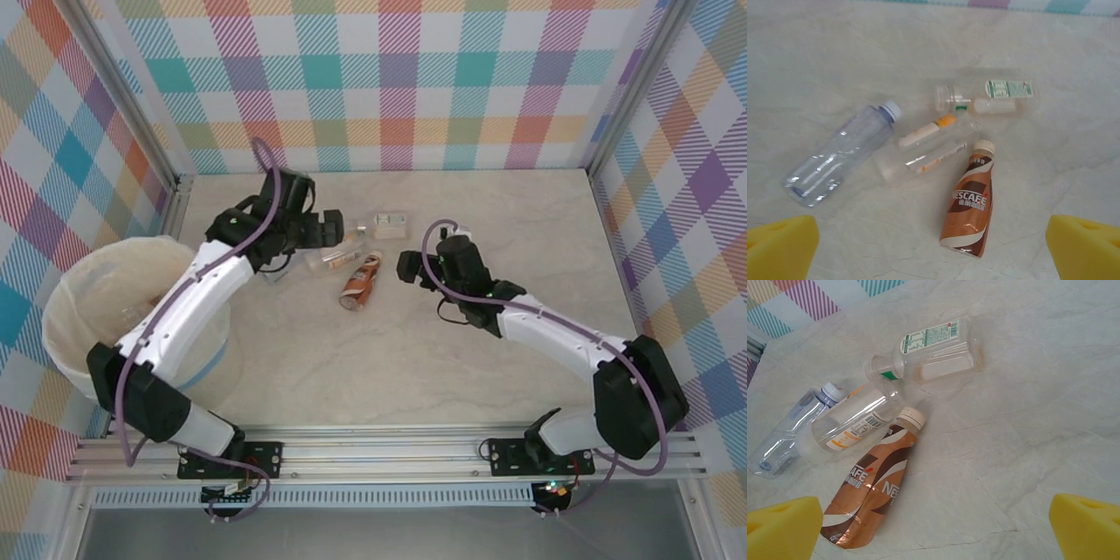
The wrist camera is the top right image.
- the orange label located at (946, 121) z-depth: 33 cm
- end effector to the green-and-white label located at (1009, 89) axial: 28 cm
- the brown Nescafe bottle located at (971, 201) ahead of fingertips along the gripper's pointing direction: 16 cm
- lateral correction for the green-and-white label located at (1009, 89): right
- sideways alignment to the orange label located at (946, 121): right: 2 cm
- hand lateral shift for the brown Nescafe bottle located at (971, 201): right: 5 cm
